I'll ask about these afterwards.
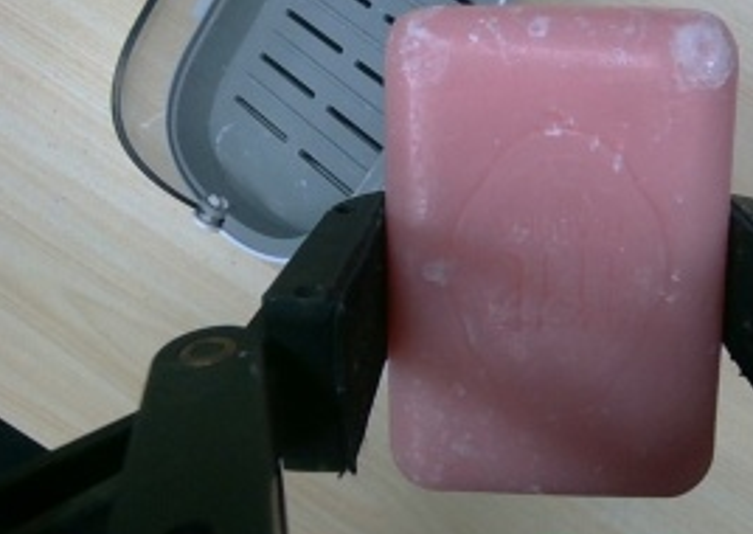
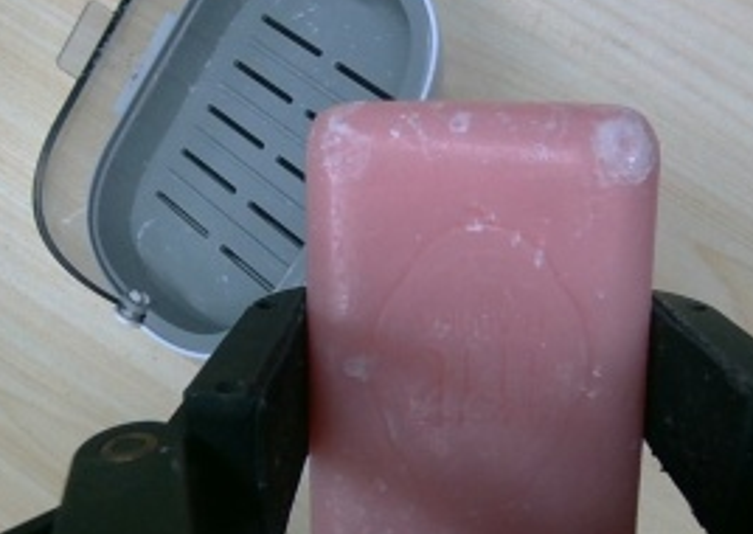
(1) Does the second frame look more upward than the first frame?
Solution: yes
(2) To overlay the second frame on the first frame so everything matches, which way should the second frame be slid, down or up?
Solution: up
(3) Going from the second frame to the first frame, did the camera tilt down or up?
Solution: down
